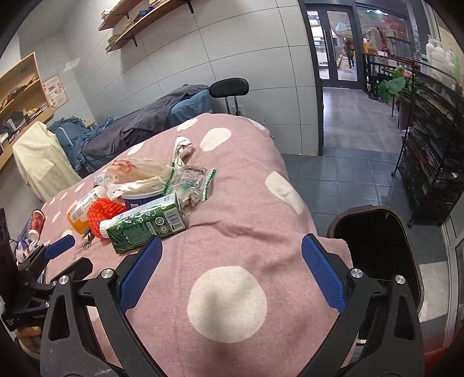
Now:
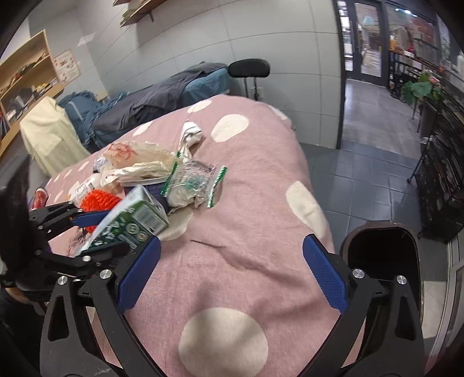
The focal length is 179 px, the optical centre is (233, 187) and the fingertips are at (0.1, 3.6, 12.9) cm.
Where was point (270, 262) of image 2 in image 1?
[256, 225]
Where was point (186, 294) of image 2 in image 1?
[190, 263]
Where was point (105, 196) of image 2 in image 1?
[109, 203]
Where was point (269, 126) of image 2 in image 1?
[248, 134]
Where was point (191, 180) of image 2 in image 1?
[187, 180]
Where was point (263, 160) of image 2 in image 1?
[244, 159]
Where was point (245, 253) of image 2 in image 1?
[236, 222]
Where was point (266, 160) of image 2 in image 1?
[246, 159]
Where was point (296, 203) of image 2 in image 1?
[274, 187]
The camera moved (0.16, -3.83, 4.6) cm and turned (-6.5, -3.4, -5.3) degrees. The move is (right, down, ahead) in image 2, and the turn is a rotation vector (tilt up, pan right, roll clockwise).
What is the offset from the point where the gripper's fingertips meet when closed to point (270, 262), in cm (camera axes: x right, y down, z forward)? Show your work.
Match in image 1: (256, 225)
Lens distortion: too large to triangulate
Estimated depth ≈ 13.2 cm
Right of the camera ≈ 3.0 cm
Down from the camera ≈ 5.9 cm
From the fingertips = (right, down, depth) − fingertips = (3.0, 5.9, 13.2) − (0.1, 3.6, 12.9) = (2.9, 2.3, 0.3) cm
Would the fingertips close on that exact spot? no
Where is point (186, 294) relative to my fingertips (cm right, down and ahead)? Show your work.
Match in image 1: (190, 263)
Lens distortion: too large to triangulate
Estimated depth ≈ 13.1 cm
Right of the camera ≈ -4.1 cm
Down from the camera ≈ 9.3 cm
From the fingertips = (right, down, depth) − fingertips = (-4.1, 9.3, 13.1) − (0.1, 3.6, 12.9) = (-4.2, 5.7, 0.2) cm
Would the fingertips close on that exact spot? no
